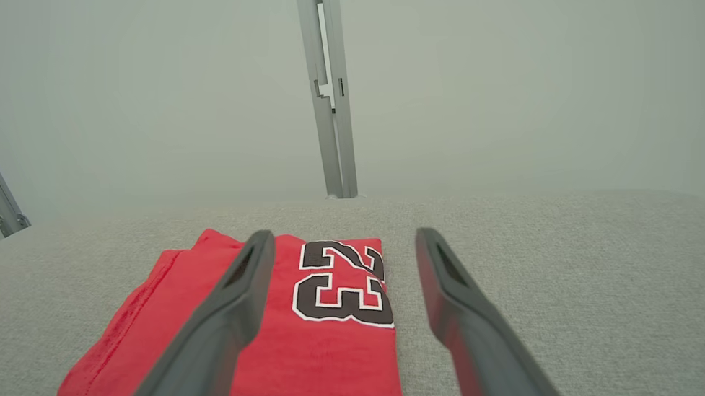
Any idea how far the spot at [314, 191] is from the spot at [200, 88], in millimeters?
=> 350 mm
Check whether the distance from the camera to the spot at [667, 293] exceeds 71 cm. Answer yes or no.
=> no
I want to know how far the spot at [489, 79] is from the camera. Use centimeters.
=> 69.9 cm
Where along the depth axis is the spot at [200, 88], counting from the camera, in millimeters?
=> 796 mm
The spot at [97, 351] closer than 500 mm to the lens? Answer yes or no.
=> yes
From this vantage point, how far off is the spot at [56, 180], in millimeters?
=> 968 mm
